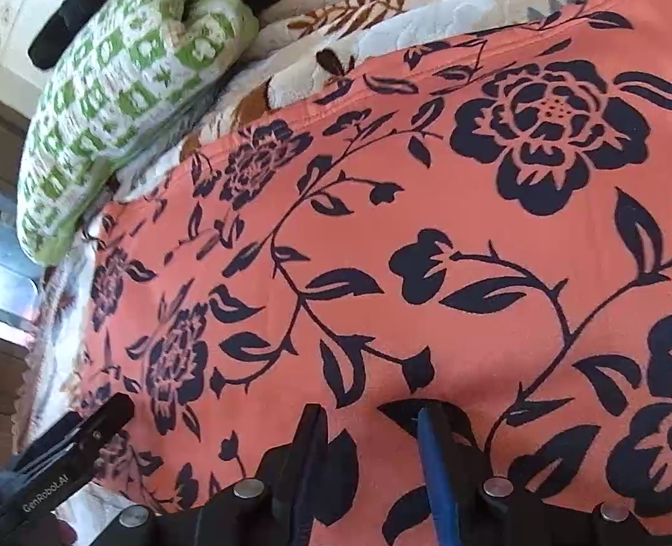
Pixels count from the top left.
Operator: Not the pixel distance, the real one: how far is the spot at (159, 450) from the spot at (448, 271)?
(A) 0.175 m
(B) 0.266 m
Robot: (A) 0.175 m
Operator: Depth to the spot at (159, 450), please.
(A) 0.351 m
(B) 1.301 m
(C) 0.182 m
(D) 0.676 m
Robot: (C) 0.182 m
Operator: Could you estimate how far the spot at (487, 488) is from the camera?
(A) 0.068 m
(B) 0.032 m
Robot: (A) 0.068 m
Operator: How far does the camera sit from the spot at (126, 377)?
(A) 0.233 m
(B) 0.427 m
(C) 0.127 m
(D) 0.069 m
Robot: (A) 0.233 m
